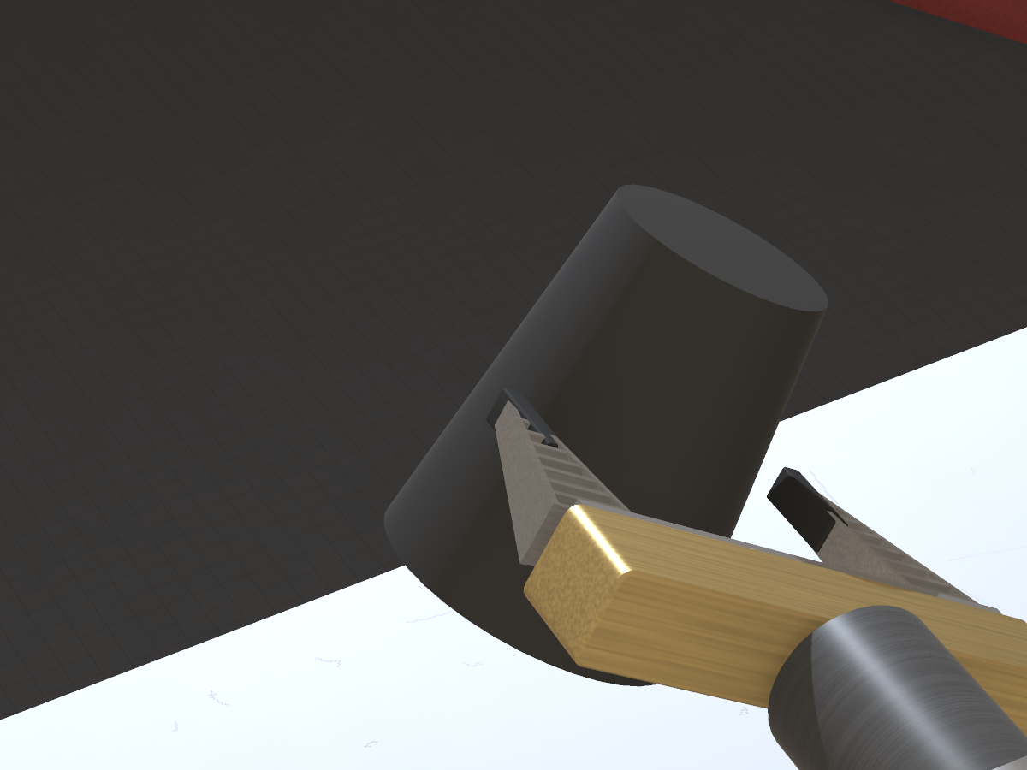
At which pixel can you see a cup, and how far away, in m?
(628, 392), 0.782 m

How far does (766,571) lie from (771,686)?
0.03m

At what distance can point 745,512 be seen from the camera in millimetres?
1233

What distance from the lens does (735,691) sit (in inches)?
28.36

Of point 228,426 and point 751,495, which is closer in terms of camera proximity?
point 751,495

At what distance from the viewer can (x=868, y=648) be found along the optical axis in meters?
0.71

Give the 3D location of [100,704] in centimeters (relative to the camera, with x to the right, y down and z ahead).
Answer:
(-14.8, 11.5, 117.2)

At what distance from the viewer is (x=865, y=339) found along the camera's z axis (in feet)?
8.92

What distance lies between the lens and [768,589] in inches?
28.34

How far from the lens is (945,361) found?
1300 mm

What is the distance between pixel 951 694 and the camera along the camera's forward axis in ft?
2.28

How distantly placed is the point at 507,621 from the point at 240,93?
234.5 cm

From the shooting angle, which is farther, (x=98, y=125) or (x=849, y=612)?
(x=98, y=125)

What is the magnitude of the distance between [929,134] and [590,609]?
231.1cm

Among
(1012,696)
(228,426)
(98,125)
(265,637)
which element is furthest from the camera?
(98,125)

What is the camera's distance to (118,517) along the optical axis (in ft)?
8.52

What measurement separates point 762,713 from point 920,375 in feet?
0.68

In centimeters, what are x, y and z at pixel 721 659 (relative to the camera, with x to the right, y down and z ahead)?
(4.5, 6.0, 71.3)
